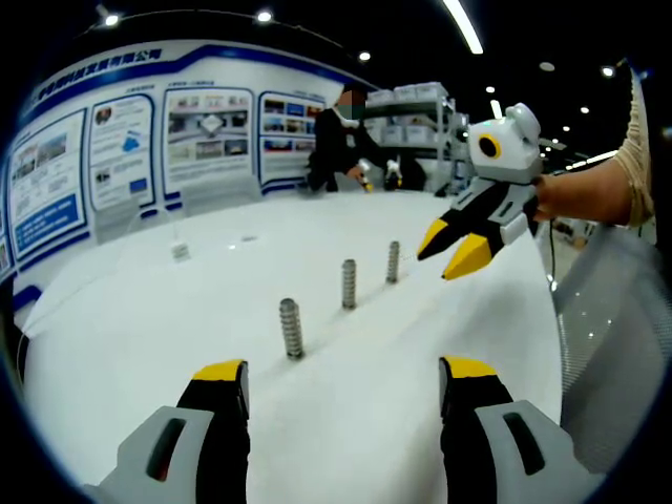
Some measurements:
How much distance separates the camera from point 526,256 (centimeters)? 40.3 centimeters
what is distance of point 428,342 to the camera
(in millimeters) 195 millimeters
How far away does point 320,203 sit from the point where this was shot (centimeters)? 97.3 centimeters
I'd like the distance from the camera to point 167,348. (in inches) 6.6 inches
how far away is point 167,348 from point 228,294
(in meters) 0.119 meters
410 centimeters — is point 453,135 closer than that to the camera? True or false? True
